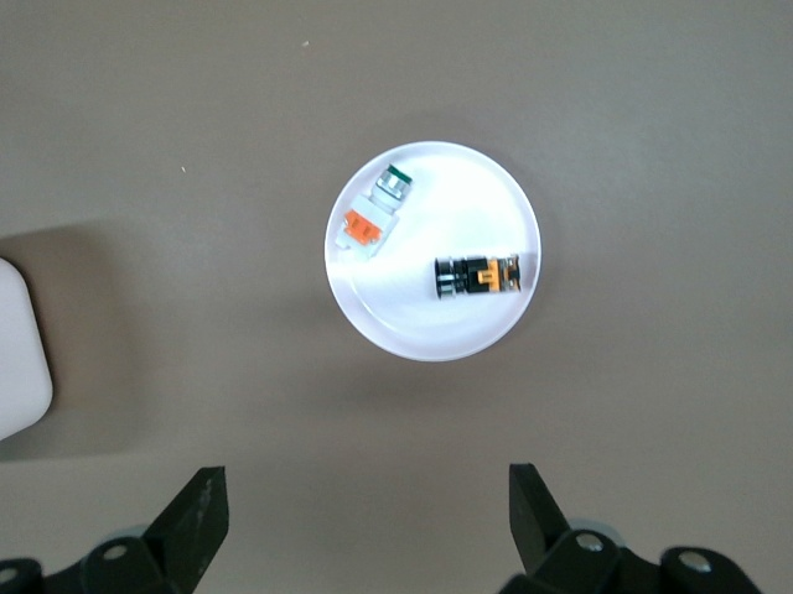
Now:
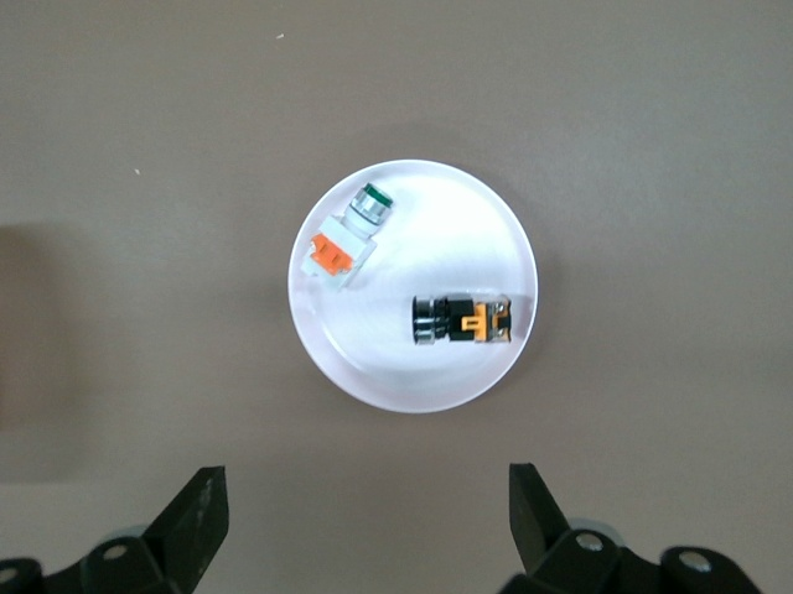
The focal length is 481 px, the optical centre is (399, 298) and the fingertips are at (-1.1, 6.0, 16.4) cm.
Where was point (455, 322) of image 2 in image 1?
[472, 278]
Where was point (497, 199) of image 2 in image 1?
[501, 170]
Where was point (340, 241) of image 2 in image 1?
[369, 216]
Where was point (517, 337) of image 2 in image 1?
[525, 287]
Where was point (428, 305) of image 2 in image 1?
[448, 264]
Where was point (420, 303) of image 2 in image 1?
[441, 263]
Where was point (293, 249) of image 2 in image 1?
[327, 226]
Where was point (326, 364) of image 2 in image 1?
[360, 324]
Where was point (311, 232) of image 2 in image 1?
[343, 209]
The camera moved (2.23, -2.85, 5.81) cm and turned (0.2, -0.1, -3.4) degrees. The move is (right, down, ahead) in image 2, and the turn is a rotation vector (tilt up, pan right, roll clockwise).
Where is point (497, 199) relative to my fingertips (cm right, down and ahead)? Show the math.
Same point in image 1: (501, 170)
Lens distortion: small
Without the rotation = (501, 170) rotated by (-0.2, 0.1, 3.4) degrees = (509, 178)
Parallax in y = 178 - 199 = -21 px
Pixels from centre = 178 - 298 = -120 px
Depth = (focal length · move down - pixels from centre · move ahead) / parallax = (481 · (-2.85) - (-120) · 5.81) / (-21) = (-1370.85 - (-697.2)) / (-21) = -673.65 / (-21) = 32.1 cm
Right of the camera = (x - centre x) · depth / focal length = (497 - 399) · 32.1 / 481 = 6.5 cm
Down from the camera = (y - centre y) · depth / focal length = (199 - 298) · 32.1 / 481 = -6.6 cm
From the fingertips = (right, down, depth) - fingertips = (6.5, -6.6, 32.1) - (-1.1, 6.0, 16.4) = (7.6, -12.6, 15.7) cm
Would closing now pinch that exact spot? no
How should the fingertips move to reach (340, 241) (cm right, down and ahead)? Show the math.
Same point in image 1: (369, 216)
Lens distortion: small
Without the rotation = (369, 216) rotated by (-0.2, 0.1, 3.4) degrees = (375, 216)
Parallax in x = 375 - 340 = 35 px
Pixels from centre = 375 - 399 = -24 px
Depth = (focal length · move right - pixels from centre · move ahead) / parallax = (481 · 2.23 - (-24) · 5.81) / 35 = (1072.63 - (-139.44)) / 35 = 1212.07 / 35 = 34.6 cm
Right of the camera = (x - centre x) · depth / focal length = (340 - 399) · 34.6 / 481 = -4.2 cm
Down from the camera = (y - centre y) · depth / focal length = (241 - 298) · 34.6 / 481 = -4.1 cm
From the fingertips = (right, down, depth) - fingertips = (-4.2, -4.1, 34.6) - (-1.1, 6.0, 16.4) = (-3.1, -10.1, 18.2) cm
Would closing now pinch that exact spot? no
